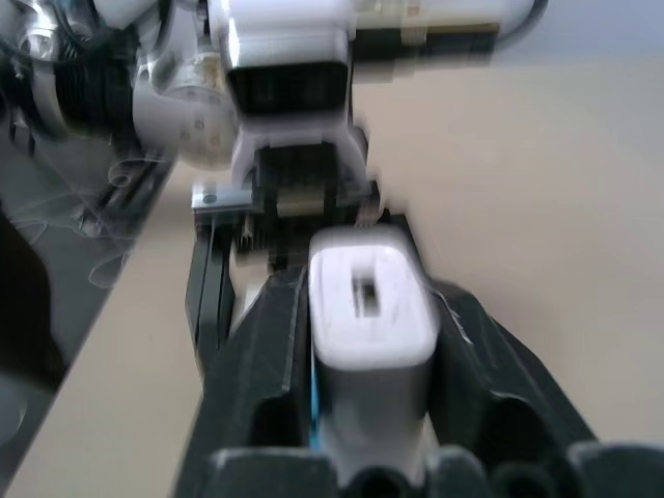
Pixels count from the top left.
Q1. Compare the depth of the charger at (x=369, y=310) and point (x=79, y=115). Which is farther?
A1. Point (x=79, y=115).

Q2. distance point (x=217, y=227) and point (x=442, y=439)
A2. 4.5 in.

Q3. Does point (x=250, y=126) or point (x=408, y=448) sit farther from the camera?
A3. Point (x=250, y=126).

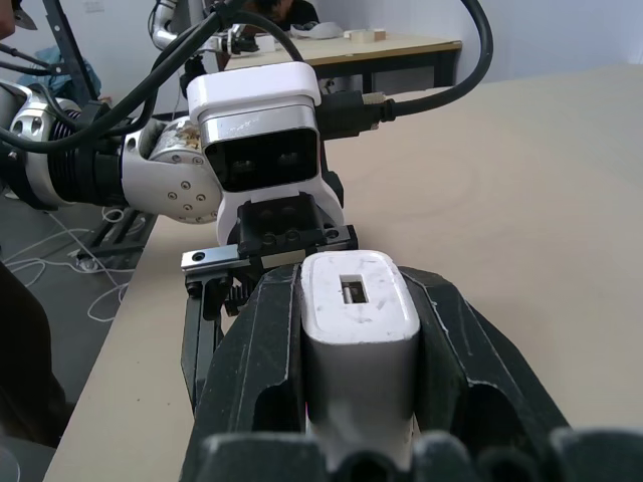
Q4. Compare the depth of the white charger at (x=357, y=321) and point (x=232, y=161). Which is farther?
A4. Point (x=232, y=161).

Q5. distance the white charger at (x=357, y=321) and point (x=308, y=236)
A5. 3.8 in.

Q6. Does point (x=53, y=193) or point (x=461, y=219) sit farther from the camera?
A6. Point (x=461, y=219).

